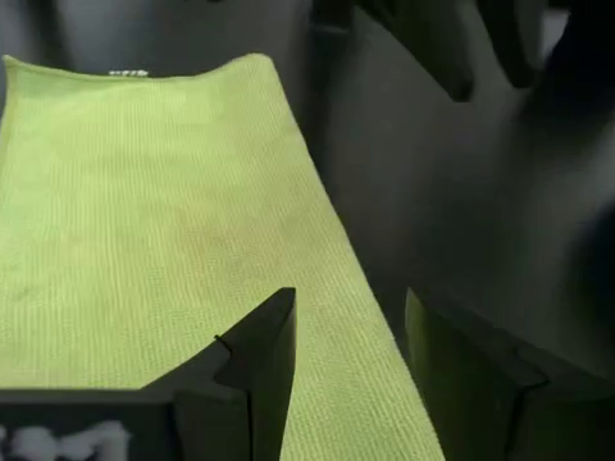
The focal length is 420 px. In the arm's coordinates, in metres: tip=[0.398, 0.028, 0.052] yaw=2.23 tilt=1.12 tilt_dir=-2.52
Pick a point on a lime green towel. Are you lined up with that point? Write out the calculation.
Lime green towel: pixel (156, 217)
Spot straight below the gripper: (324, 394)
Offset right in the picture: about -0.080 m
Offset up in the picture: about 0.081 m
Picture right, in the arm's axes = (cos(yaw), sin(yaw)) = (cos(2.23), sin(2.23)) = (-0.612, 0.790)
Picture up, in the arm's axes = (-sin(yaw), cos(yaw)) = (-0.790, -0.612)
Move = offset right * picture right + offset up * picture up = -0.080 * (-0.612, 0.790) + 0.081 * (-0.790, -0.612) = (-0.015, -0.113) m
New position = tip + move = (0.398, 0.028) + (-0.015, -0.113) = (0.383, -0.085) m
Length of the move = sqrt((-0.015)^2 + (-0.113)^2) = 0.114 m
Lined up (within 0.02 m)? 0.114 >= 0.02, so no
